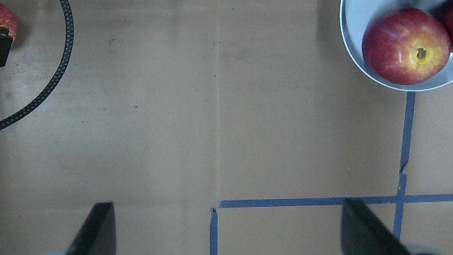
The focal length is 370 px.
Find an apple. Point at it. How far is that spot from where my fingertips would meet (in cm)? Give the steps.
Where the fingertips would meet: at (226, 210), depth ≈ 16.0 cm
Apple: at (406, 42), depth ≈ 36.5 cm
Forward = object depth − fingertip depth = 36.5 − 16.0 = 20.5 cm
Right of the fingertips ≈ 19.2 cm
Down from the fingertips ≈ -9.1 cm
Straight-line distance = √(forward² + right² + down²) = √(20.5² + 19.2² + (-9.1)²) = 29.5 cm
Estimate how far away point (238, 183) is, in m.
0.47
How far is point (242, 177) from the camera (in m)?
0.46
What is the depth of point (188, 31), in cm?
42.8
